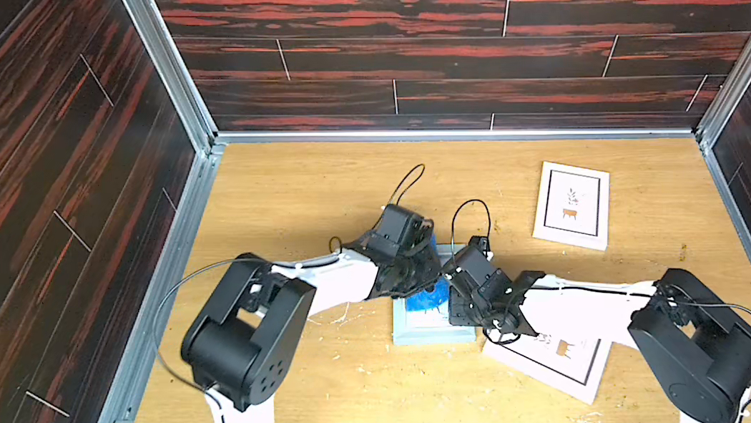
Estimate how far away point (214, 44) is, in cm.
105.8
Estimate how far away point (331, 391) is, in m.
0.87
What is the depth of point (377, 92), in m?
1.17
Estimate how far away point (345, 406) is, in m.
0.85
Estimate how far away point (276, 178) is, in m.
1.16
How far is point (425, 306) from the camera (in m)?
0.93
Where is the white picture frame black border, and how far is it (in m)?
(573, 206), 1.091 m
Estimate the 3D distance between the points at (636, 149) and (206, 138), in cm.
100.4
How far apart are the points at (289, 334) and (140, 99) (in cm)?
71.4
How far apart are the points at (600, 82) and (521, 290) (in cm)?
63.3
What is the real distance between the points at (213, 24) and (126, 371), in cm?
65.9
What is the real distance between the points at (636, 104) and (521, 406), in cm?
72.2
